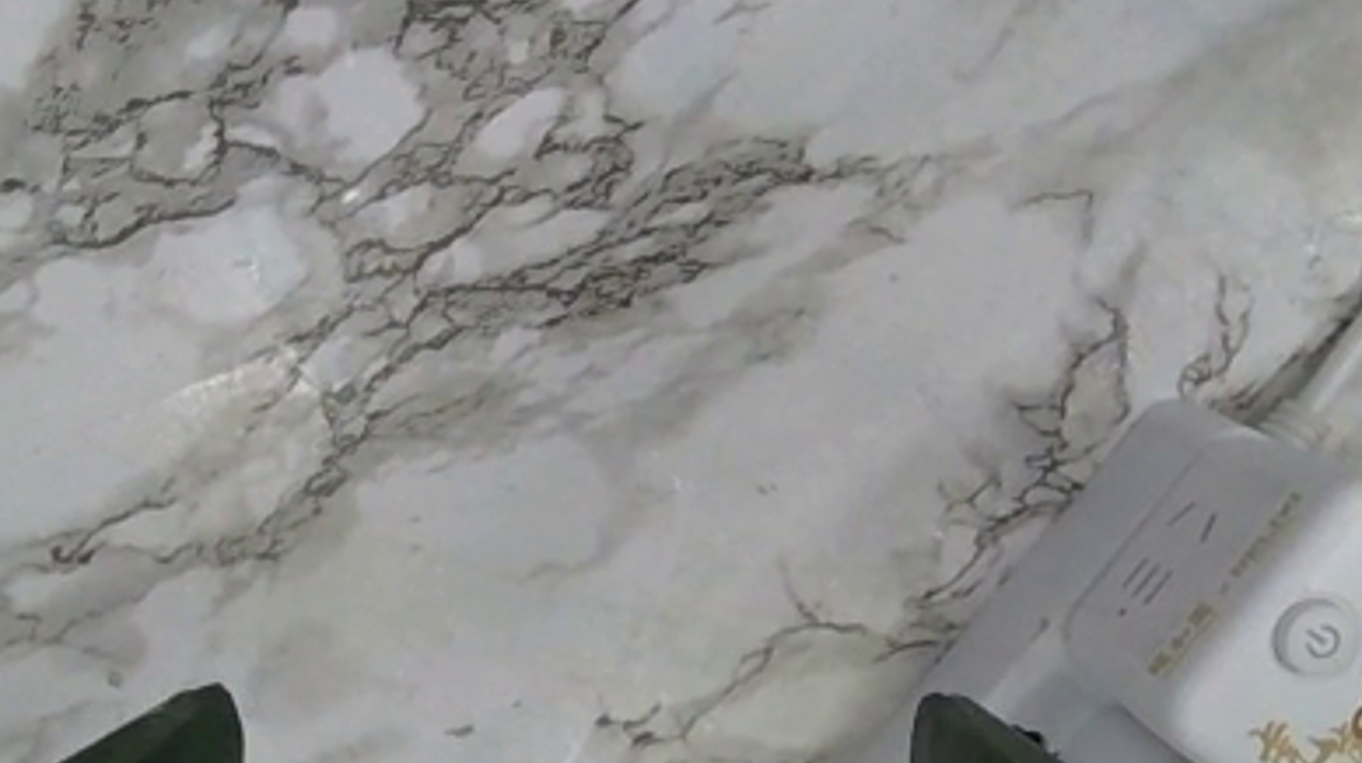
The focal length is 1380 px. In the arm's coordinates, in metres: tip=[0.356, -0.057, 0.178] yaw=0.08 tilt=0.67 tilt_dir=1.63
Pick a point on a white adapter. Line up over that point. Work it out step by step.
White adapter: pixel (1248, 638)
Spot straight below the gripper: (589, 492)
Gap right in the image ~ 0.110 m
Gap up in the image ~ -0.011 m
Image right, in the arm's axes = (cos(yaw), sin(yaw)) = (cos(0.08), sin(0.08)) = (0.997, 0.080)
Image up, in the arm's axes = (-sin(yaw), cos(yaw)) = (-0.080, 0.997)
Move = gap right * image right + gap up * image up = 0.110 * (0.997, 0.080) + (-0.011) * (-0.080, 0.997) = (0.111, -0.002) m
Target = tip + move = (0.356, -0.057) + (0.111, -0.002) = (0.467, -0.059) m
Distance to move = sqrt(0.111**2 + (-0.002)**2) = 0.111 m
Lined up before the move (within 0.02 m)? 0.111 >= 0.02, so no
